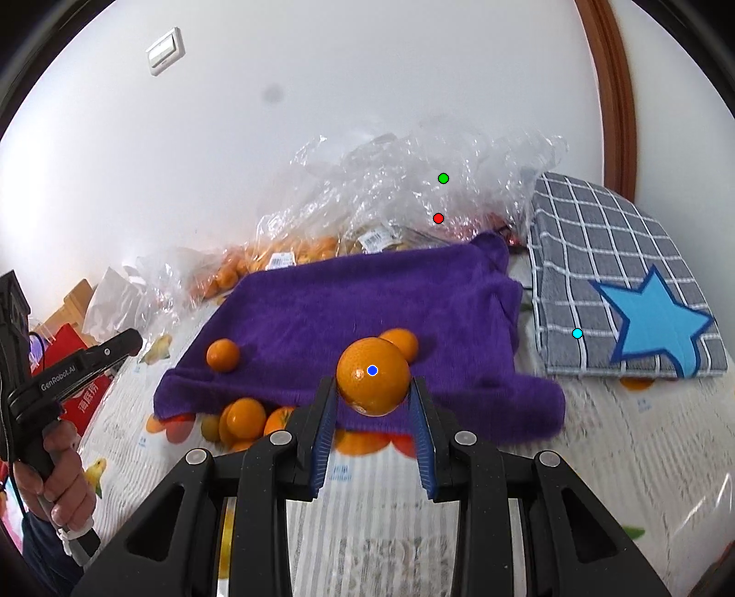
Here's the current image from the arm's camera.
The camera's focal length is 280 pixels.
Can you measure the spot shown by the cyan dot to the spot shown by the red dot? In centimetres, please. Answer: 24.0 centimeters
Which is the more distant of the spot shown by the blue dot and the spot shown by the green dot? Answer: the spot shown by the green dot
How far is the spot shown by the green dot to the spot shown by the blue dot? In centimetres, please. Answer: 32.1 centimeters
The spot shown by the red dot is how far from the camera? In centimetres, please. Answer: 36.7 centimeters
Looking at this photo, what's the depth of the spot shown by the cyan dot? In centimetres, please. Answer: 19.5 centimeters
